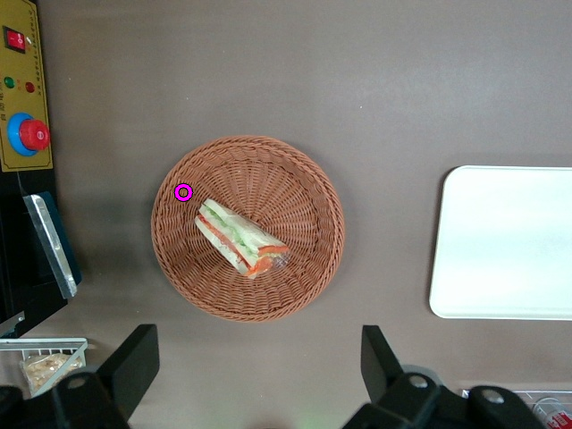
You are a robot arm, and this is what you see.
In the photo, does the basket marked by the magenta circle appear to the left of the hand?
Yep.
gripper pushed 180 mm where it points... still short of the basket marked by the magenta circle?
Yep.
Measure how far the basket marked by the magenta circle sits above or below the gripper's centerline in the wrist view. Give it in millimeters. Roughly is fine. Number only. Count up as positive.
+30
